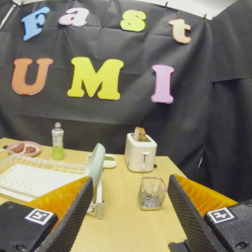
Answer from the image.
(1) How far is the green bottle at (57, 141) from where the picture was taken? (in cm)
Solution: Depth: 71.0 cm.
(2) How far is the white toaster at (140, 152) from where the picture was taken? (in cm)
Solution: Depth: 68.3 cm.
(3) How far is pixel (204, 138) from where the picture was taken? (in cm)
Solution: Depth: 108.2 cm.
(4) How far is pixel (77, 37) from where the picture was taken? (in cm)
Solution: Depth: 83.9 cm.
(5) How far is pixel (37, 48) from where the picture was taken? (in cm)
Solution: Depth: 79.9 cm.
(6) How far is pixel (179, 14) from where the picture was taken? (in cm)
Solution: Depth: 92.4 cm.
